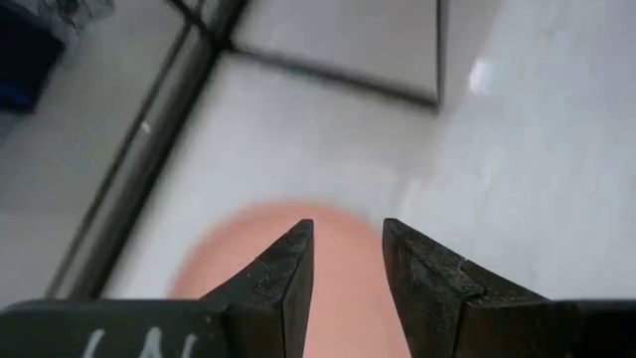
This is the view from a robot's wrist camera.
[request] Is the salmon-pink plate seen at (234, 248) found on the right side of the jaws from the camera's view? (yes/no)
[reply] no
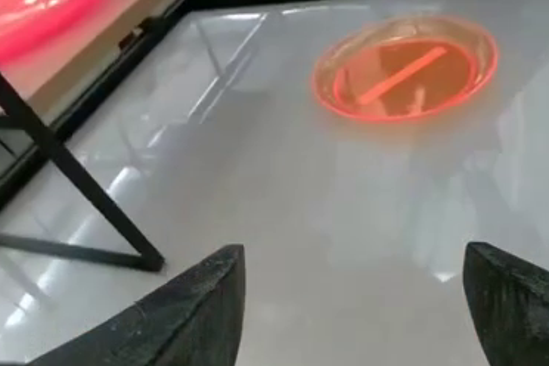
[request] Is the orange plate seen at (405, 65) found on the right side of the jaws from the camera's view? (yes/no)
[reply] yes
